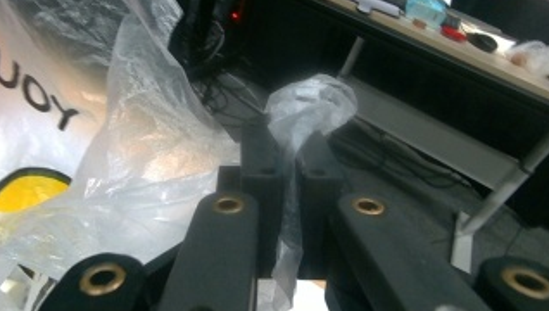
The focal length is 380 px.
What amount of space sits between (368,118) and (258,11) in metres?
0.791

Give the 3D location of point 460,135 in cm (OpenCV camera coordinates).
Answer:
(71.6, -7.9, 150.6)

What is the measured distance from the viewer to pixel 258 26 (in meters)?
1.905

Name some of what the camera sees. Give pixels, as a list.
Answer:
- bag [11, 163]

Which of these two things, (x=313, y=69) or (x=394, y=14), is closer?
(x=394, y=14)

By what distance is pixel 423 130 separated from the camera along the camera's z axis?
5.117ft

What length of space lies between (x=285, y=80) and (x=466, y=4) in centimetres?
81.4

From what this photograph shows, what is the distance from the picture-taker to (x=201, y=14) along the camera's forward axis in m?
1.726

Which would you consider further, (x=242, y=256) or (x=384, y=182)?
(x=384, y=182)

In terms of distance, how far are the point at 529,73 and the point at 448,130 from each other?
52.2 centimetres

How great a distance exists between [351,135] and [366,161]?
0.189 metres

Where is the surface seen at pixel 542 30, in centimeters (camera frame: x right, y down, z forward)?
(84.9, -39.9, 123.0)

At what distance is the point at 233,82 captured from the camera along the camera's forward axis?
200.4 cm

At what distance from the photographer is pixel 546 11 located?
1202 millimetres

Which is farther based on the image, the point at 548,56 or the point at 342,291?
the point at 548,56

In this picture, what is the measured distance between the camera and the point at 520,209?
1.813 metres

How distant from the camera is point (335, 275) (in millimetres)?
79

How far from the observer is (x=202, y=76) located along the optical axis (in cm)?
187.7
